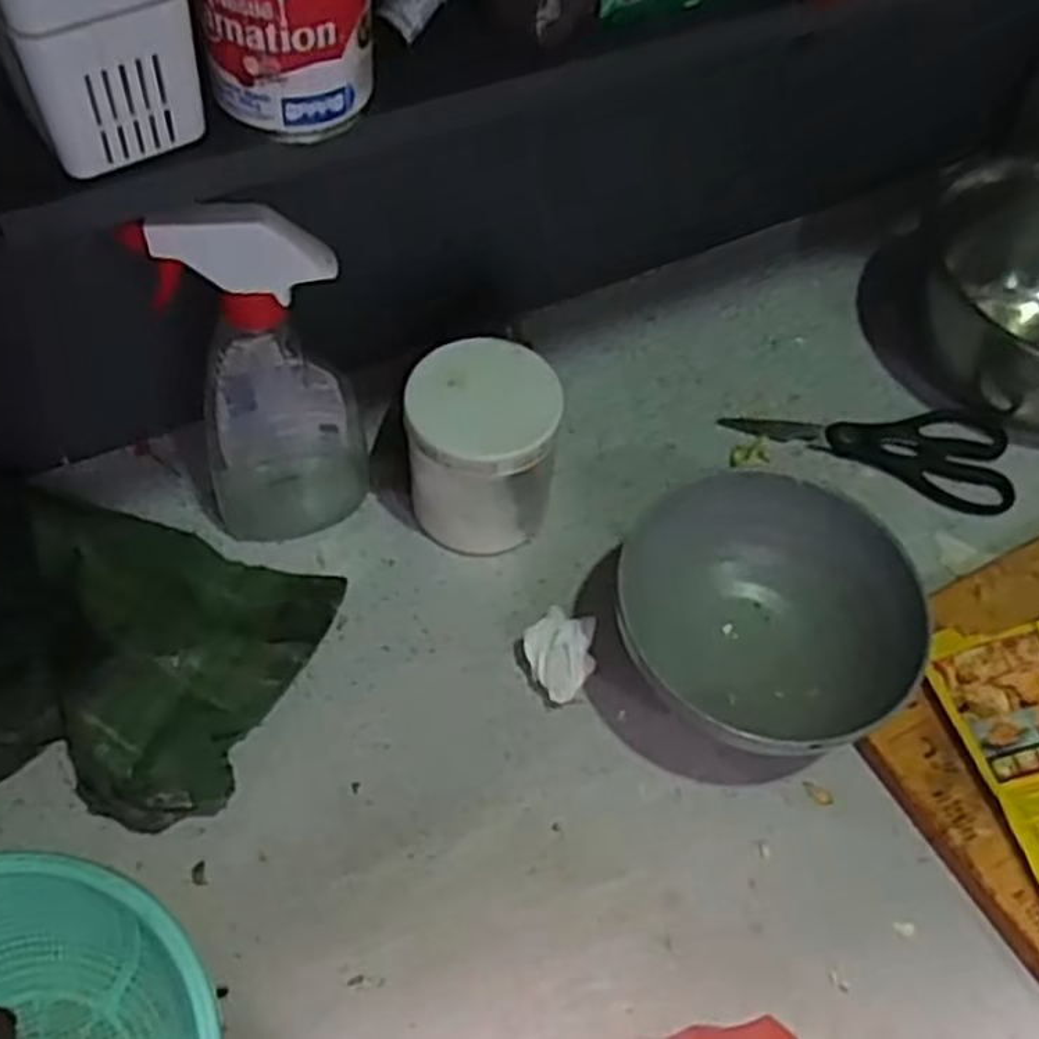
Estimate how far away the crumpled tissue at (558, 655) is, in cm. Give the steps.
Edge pixels: (557, 605), (557, 705)
True span across the view ≈ 5.7 cm
Span in pixels = 705 - 605 = 100 px
Focal length ≈ 1000 px
Distance from the camera = focal length · true span / span in pixels = 1000 · 5.7 / 100 = 57.0 cm
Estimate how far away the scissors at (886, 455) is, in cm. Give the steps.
Edge pixels: (721, 417), (993, 516)
True span across the view ≈ 19.8 cm
Span in pixels = √((993 - 721)² + (516 - 417)²) = 289 px
Distance from the camera = focal length · true span / span in pixels = 1000 · 19.8 / 289 = 68.5 cm
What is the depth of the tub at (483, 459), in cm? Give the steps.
Edge pixels: (483, 337), (483, 556)
True span across the view ≈ 13.2 cm
Span in pixels = 556 - 337 = 219 px
Distance from the camera = focal length · true span / span in pixels = 1000 · 13.2 / 219 = 60.3 cm
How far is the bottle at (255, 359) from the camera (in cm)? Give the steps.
Edge pixels: (212, 203), (326, 529)
True span across the view ≈ 19.0 cm
Span in pixels = √((326 - 212)² + (529 - 203)²) = 345 px
Distance from the camera = focal length · true span / span in pixels = 1000 · 19.0 / 345 = 55.1 cm
